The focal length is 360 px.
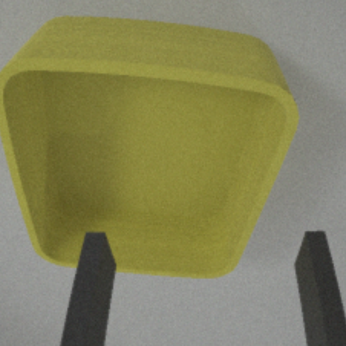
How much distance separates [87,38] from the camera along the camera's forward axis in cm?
19.3

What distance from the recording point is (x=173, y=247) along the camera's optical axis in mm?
322

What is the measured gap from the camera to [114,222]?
1.100 feet

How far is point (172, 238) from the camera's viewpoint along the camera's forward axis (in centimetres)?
32.9

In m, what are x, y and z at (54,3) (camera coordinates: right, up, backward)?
(-0.080, 0.114, -0.215)

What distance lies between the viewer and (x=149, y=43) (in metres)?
0.194

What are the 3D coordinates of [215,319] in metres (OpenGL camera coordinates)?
(0.064, -0.227, -0.523)

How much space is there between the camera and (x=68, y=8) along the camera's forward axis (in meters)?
0.218

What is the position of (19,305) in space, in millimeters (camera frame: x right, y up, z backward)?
(-253, -206, -518)

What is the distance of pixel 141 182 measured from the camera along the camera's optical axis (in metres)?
0.322

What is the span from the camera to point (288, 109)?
0.187 meters

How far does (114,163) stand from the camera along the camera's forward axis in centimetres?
30.7
